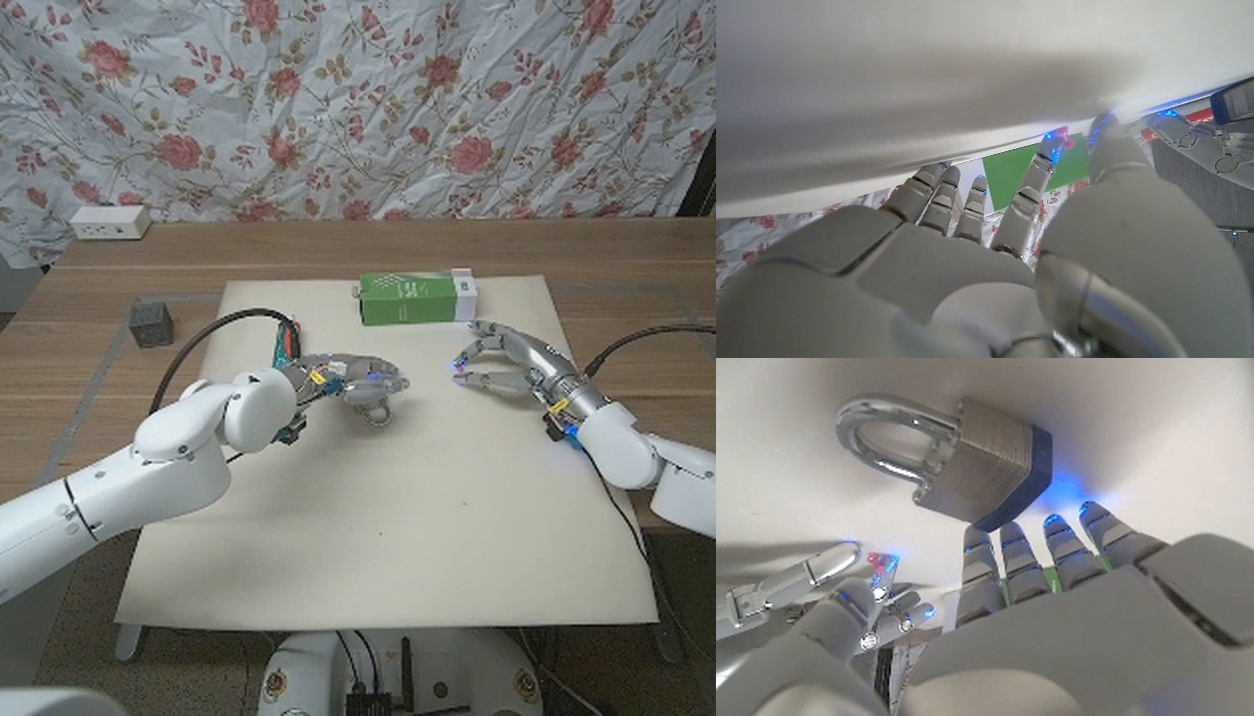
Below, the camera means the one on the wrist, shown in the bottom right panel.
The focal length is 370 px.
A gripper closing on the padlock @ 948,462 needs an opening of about four centimetres.
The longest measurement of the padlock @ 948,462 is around seven centimetres.
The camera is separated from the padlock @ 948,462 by twelve centimetres.
